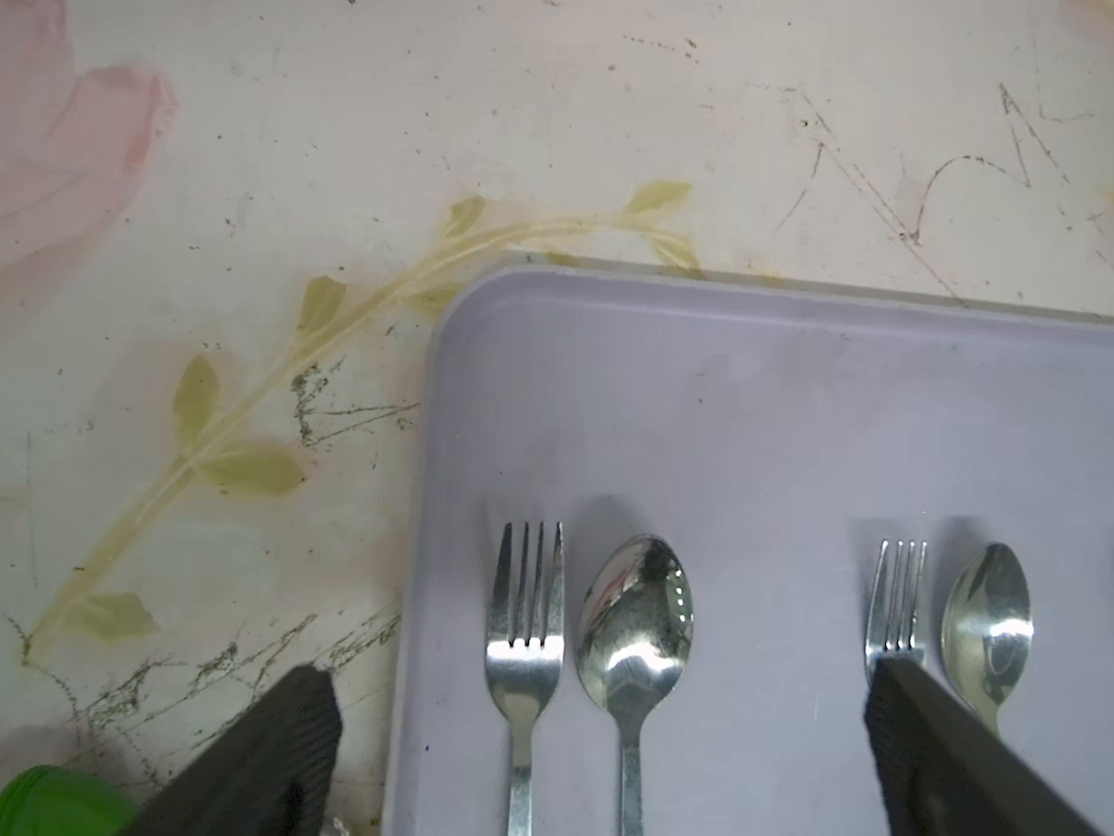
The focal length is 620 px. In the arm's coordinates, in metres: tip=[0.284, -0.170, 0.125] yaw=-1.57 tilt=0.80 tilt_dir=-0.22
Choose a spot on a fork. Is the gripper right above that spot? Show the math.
Fork: pixel (524, 623)
Going straight down, the gripper lands at: (534, 629)
Offset right in the picture ≈ -0.003 m
Offset up in the picture ≈ 0.002 m
Picture right, in the arm's axes = (cos(yaw), sin(yaw)) = (cos(-1.57), sin(-1.57)) = (0.001, -1.000)
Picture up, in the arm's axes = (-sin(yaw), cos(yaw)) = (1.000, 0.001)
Move = offset right × picture right + offset up × picture up = -0.003 × (0.001, -1.000) + 0.002 × (1.000, 0.001) = (0.002, 0.003) m
Goal = tip + move = (0.284, -0.170) + (0.002, 0.003) = (0.286, -0.167) m
Distance to move = √(0.002² + 0.003²) = 0.004 m
Lined up (within 0.02 m)? 0.004 < 0.02, so yes
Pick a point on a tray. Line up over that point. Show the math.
Tray: pixel (763, 423)
Going straight down, the gripper lands at: (534, 629)
Offset right in the picture ≈ 0.083 m
Offset up in the picture ≈ 0.063 m
Picture right, in the arm's axes = (cos(yaw), sin(yaw)) = (cos(-1.57), sin(-1.57)) = (0.001, -1.000)
Picture up, in the arm's axes = (-sin(yaw), cos(yaw)) = (1.000, 0.001)
Move = offset right × picture right + offset up × picture up = 0.083 × (0.001, -1.000) + 0.063 × (1.000, 0.001) = (0.063, -0.083) m
Goal = tip + move = (0.284, -0.170) + (0.063, -0.083) = (0.347, -0.253) m
Distance to move = √(0.063² + (-0.083)²) = 0.104 m
Lined up before moving (within 0.02 m)? 0.104 ≥ 0.02, so no
